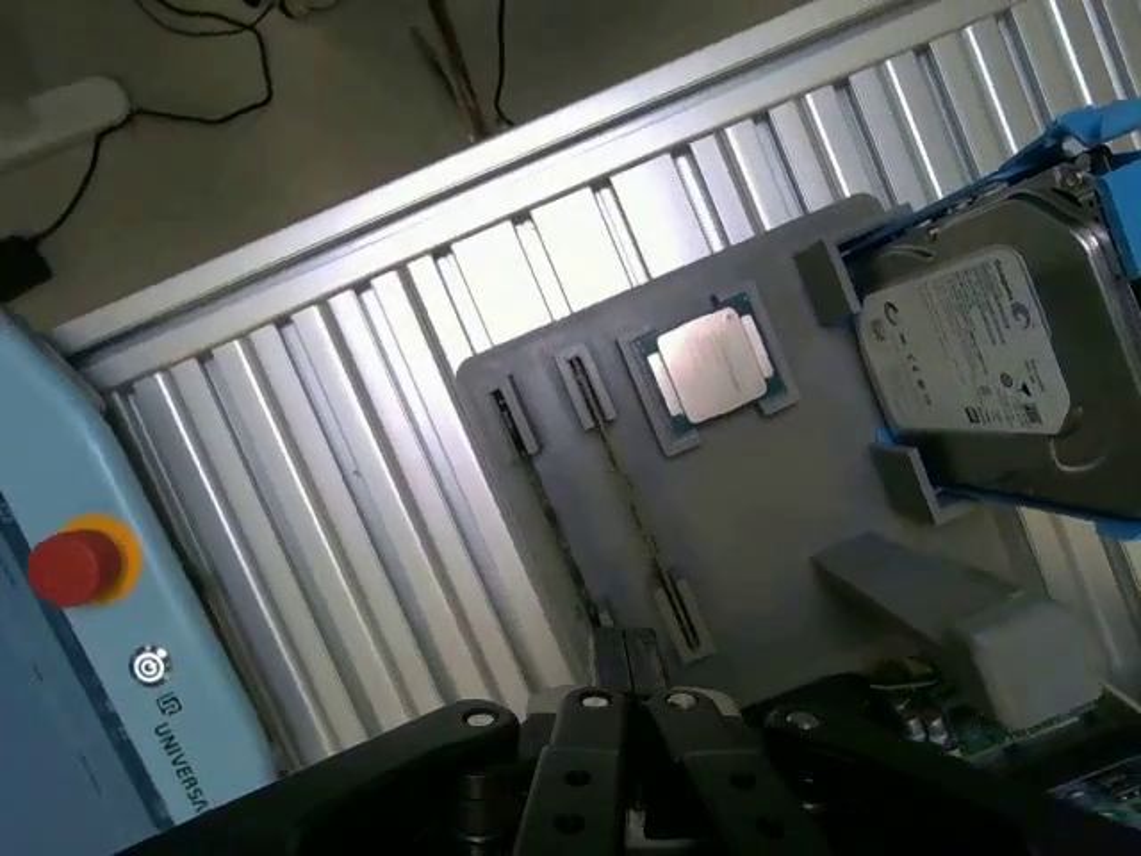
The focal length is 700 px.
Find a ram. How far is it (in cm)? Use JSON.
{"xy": [558, 534], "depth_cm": 31.9}
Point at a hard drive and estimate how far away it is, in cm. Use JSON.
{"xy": [990, 348], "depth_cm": 22.4}
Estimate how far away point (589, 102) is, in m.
0.317
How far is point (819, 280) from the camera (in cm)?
29.7
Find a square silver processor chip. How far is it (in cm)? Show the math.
Position in the image: (714, 371)
Endpoints: (691, 322), (732, 411)
Size in the image = √((732 - 691)² + (411 - 322)²) = 98 px
True size ≈ 4.3 cm
Distance from the camera = focal length × true size / size in the image = 700 × 4.3 / 98 = 30.7 cm
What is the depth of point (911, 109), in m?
0.321
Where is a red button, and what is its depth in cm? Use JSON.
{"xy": [75, 566], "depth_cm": 26.7}
